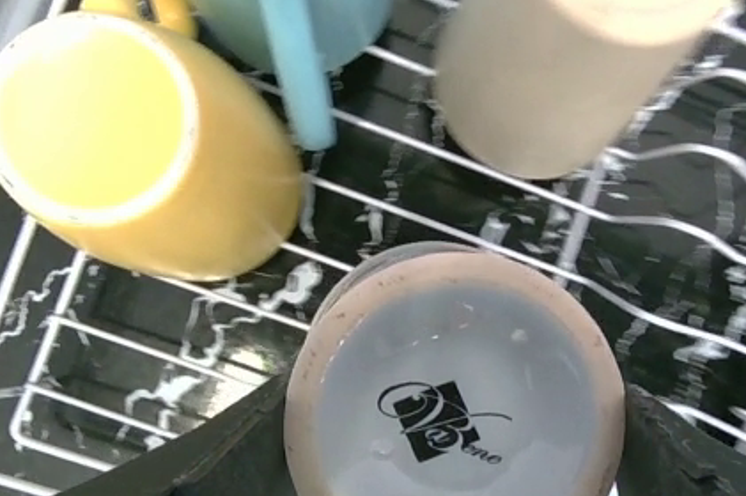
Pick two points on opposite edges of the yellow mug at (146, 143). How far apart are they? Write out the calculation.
Actual span ≈ 7.0 cm
Edges: (40, 221), (239, 76)
Span in the image = sqrt((239 - 40)^2 + (221 - 76)^2) = 246 px
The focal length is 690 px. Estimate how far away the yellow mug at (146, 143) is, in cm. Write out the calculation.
Depth = focal length * actual span / span in the image = 690 * 7.0 / 246 = 19.6 cm
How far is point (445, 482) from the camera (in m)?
0.136
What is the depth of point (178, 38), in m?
0.193
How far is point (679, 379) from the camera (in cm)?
33.3
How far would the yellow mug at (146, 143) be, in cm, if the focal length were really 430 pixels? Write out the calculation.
Depth = focal length * actual span / span in the image = 430 * 7.0 / 246 = 12.2 cm
